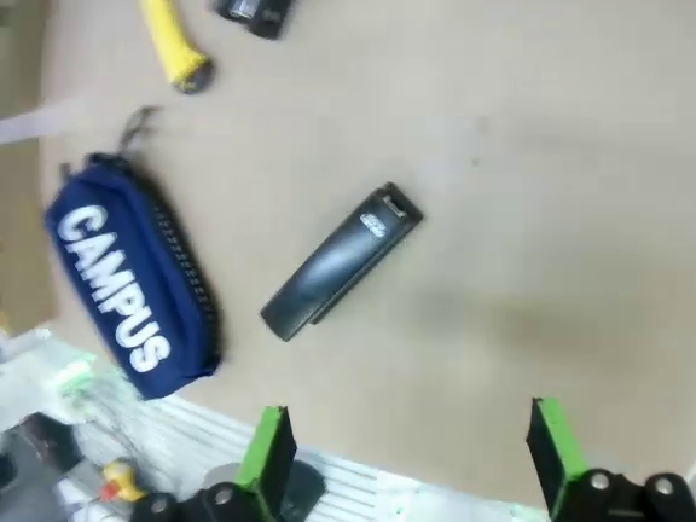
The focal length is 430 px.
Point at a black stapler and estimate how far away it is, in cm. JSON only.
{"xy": [382, 220], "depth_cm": 24.2}
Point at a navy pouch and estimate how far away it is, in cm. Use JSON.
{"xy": [116, 236], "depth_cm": 31.6}
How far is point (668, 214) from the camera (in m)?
0.220
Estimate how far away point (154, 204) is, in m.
0.320
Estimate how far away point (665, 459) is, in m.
0.272
